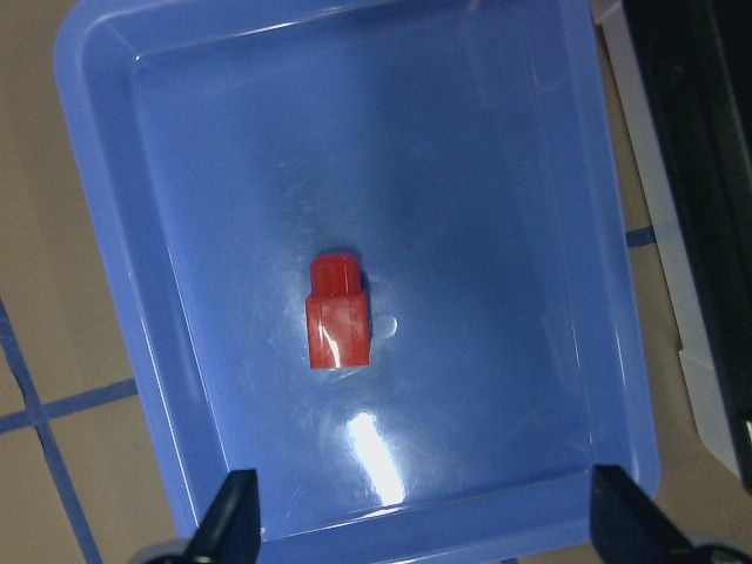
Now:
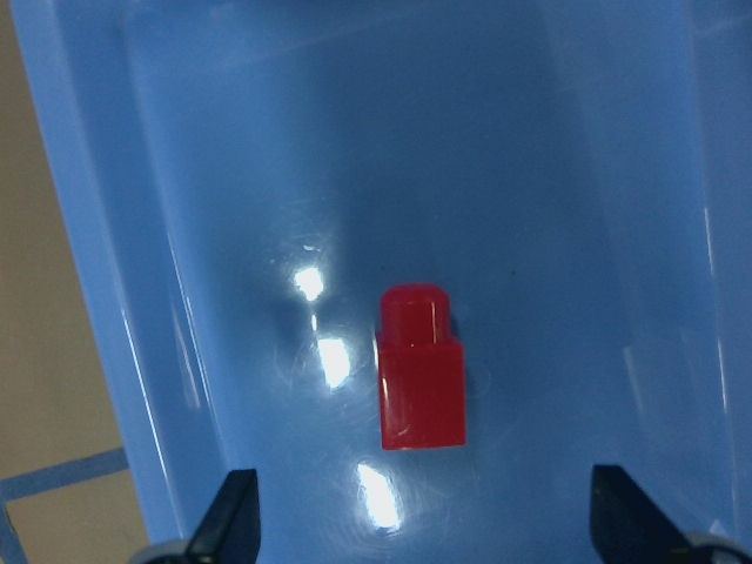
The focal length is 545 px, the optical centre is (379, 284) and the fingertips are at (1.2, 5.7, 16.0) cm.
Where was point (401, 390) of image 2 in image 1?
[321, 326]
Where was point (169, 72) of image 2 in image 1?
[164, 103]
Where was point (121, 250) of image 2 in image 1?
[131, 241]
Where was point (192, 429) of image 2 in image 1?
[185, 379]
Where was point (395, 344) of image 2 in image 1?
[318, 295]
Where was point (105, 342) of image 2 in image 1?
[122, 315]
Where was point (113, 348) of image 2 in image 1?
[129, 321]
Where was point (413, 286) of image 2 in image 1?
[332, 254]
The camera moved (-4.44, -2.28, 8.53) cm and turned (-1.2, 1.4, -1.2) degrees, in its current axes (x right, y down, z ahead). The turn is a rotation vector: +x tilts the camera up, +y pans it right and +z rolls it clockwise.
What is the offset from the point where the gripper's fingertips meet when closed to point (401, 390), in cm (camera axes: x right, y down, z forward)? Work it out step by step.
Match in image 1: (321, 326)
Lens distortion: small
Corrected for the turn = (321, 326) rotated by (1.2, -1.4, 1.2) degrees = (307, 313)
Parallax in x = 307 - 401 = -94 px
Pixels from centre = 307 - 379 = -72 px
Depth = (focal length * move right - pixels from centre * move ahead) / parallax = (545 * (-4.44) - (-72) * 8.53) / (-94) = (-2419.8 - (-614.16)) / (-94) = -1805.64 / (-94) = 19.2 cm
Right of the camera = (x - centre x) * depth / focal length = (401 - 379) * 19.2 / 545 = 0.8 cm
Down from the camera = (y - centre y) * depth / focal length = (390 - 284) * 19.2 / 545 = 3.7 cm
From the fingertips = (right, down, depth) - fingertips = (0.8, 3.7, 19.2) - (1.2, 5.7, 16.0) = (-0.4, -2.0, 3.2) cm
Between the fingers? no
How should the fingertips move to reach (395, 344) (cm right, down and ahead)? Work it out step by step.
Match in image 1: (318, 295)
Lens distortion: small
Corrected for the turn = (318, 295) rotated by (1.2, -1.4, 1.2) degrees = (304, 282)
Parallax in x = 304 - 395 = -91 px
Pixels from centre = 304 - 379 = -75 px
Depth = (focal length * move right - pixels from centre * move ahead) / parallax = (545 * (-4.44) - (-75) * 8.53) / (-91) = (-2419.8 - (-639.75)) / (-91) = -1780.05 / (-91) = 19.6 cm
Right of the camera = (x - centre x) * depth / focal length = (395 - 379) * 19.6 / 545 = 0.6 cm
Down from the camera = (y - centre y) * depth / focal length = (344 - 284) * 19.6 / 545 = 2.2 cm
From the fingertips = (right, down, depth) - fingertips = (0.6, 2.2, 19.6) - (1.2, 5.7, 16.0) = (-0.6, -3.5, 3.6) cm
Between the fingers? no
